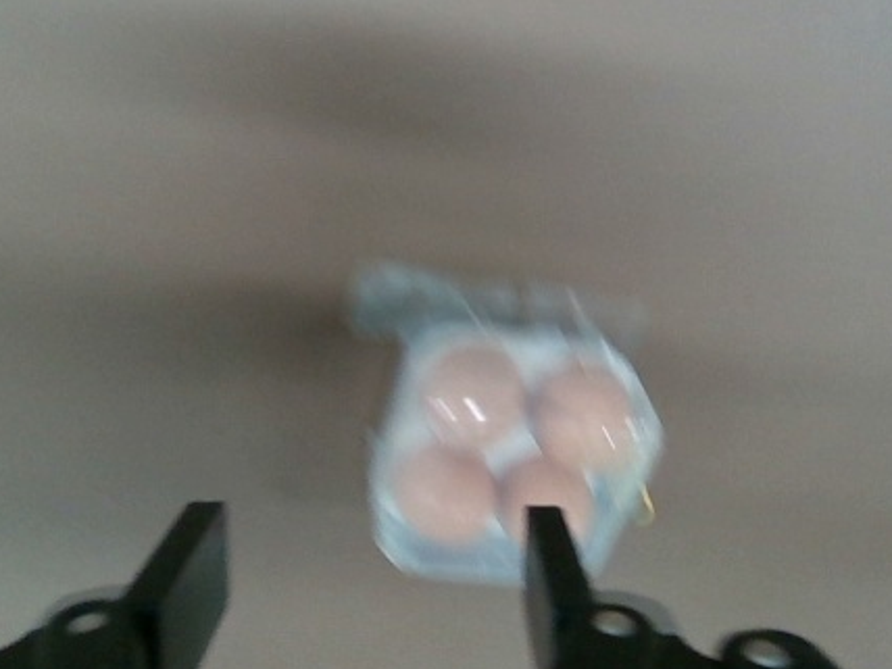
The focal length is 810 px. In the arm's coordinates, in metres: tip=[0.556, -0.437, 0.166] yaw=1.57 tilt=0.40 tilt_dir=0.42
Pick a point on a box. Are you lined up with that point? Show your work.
Box: at (513, 451)
Spot straight below the gripper: (322, 206)
Offset right in the picture ≈ 0.069 m
Offset up in the picture ≈ -0.099 m
Picture right, in the arm's axes = (cos(yaw), sin(yaw)) = (cos(1.57), sin(1.57)) = (0.001, 1.000)
Picture up, in the arm's axes = (-sin(yaw), cos(yaw)) = (-1.000, 0.001)
Move = offset right · picture right + offset up · picture up = 0.069 · (0.001, 1.000) + (-0.099) · (-1.000, 0.001) = (0.099, 0.069) m
Goal = tip + move = (0.556, -0.437) + (0.099, 0.069) = (0.655, -0.368) m
Length of the move = √(0.099² + 0.069²) = 0.121 m
Lined up (within 0.02 m)? 0.121 ≥ 0.02, so no
